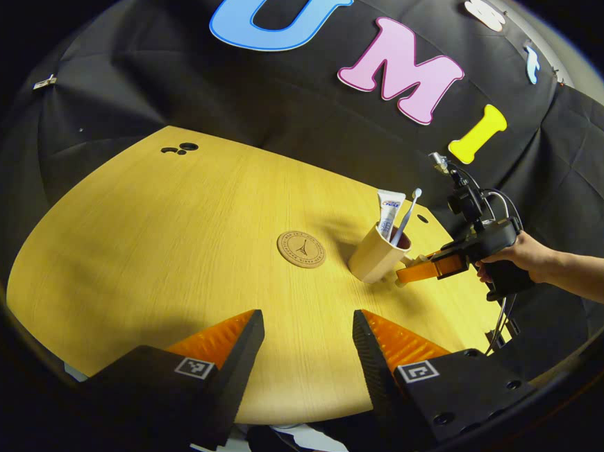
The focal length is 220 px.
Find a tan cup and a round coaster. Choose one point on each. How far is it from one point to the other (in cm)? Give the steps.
Tan cup: at (377, 254), depth ≈ 34.9 cm
Round coaster: at (300, 247), depth ≈ 37.7 cm
Difference in the image plane ≈ 12.8 cm
Depth difference = 37.7 − 34.9 = 2.8 cm
Total distance = √(difference in the image plane² + depth difference²) = √(12.8² + 2.8²) = 13.1 cm
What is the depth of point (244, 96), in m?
0.502
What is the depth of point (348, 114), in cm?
57.6
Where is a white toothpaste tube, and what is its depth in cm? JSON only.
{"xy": [389, 197], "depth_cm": 35.6}
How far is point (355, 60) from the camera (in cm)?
43.8
